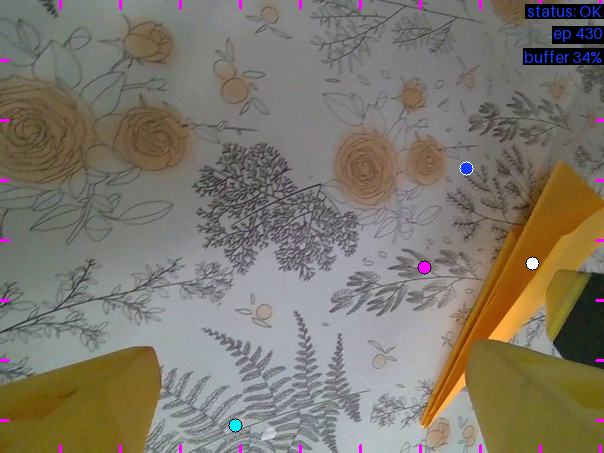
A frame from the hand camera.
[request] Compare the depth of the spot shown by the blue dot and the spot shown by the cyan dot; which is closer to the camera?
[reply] the spot shown by the cyan dot
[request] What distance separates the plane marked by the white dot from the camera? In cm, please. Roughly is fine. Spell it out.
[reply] twenty-three centimetres
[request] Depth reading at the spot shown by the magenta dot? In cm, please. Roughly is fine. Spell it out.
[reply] twenty-one centimetres
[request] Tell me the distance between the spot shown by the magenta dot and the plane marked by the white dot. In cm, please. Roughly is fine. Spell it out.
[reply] seven centimetres
